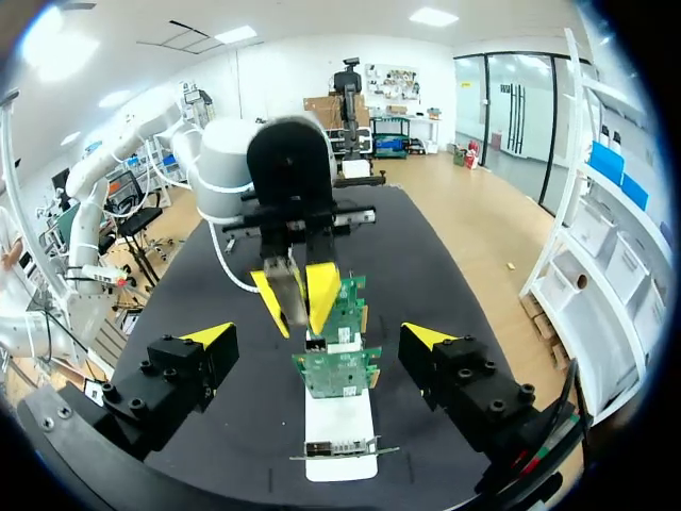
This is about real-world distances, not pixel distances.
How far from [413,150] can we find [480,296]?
124.18 inches

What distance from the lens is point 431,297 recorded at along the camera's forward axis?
352 millimetres

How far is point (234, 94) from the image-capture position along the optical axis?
9.348 feet

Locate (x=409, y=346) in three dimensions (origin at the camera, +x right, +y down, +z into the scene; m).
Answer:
(0.039, 0.046, 0.093)

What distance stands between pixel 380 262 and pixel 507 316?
1.212m

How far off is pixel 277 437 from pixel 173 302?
341 millimetres

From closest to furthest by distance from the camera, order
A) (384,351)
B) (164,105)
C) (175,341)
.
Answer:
(175,341), (384,351), (164,105)

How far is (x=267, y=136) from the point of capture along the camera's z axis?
15.4cm

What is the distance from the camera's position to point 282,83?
283.2cm

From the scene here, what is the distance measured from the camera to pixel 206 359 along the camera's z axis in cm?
7.2

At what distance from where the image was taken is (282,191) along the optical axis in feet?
0.622

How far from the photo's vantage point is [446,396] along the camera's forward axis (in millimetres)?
55

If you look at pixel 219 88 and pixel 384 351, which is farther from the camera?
pixel 219 88

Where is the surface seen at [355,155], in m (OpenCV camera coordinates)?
(0.324, -1.013, 2.314)

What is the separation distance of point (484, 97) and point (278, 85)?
356.1 cm

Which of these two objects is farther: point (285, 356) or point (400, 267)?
point (400, 267)

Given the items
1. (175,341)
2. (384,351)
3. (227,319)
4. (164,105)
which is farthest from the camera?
(164,105)

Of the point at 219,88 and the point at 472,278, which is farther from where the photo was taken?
the point at 219,88

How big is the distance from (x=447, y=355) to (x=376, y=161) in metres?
3.681

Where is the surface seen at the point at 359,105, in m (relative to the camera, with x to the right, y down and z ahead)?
(0.456, -1.984, 2.663)

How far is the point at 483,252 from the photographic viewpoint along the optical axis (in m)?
1.476

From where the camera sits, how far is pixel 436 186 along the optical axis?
2.485 meters

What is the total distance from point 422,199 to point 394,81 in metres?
2.421
